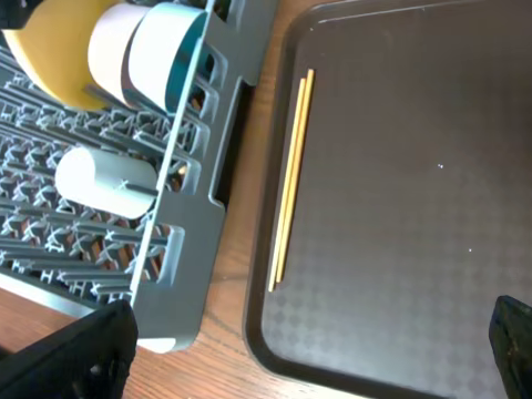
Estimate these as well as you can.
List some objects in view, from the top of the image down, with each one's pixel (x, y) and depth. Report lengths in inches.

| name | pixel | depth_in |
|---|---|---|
| white cup | [111, 37] | 14.3 |
| white cup | [163, 44] | 13.5 |
| yellow plate | [51, 49] | 14.4 |
| wooden chopstick | [297, 156] | 15.7 |
| white cup | [100, 180] | 14.6 |

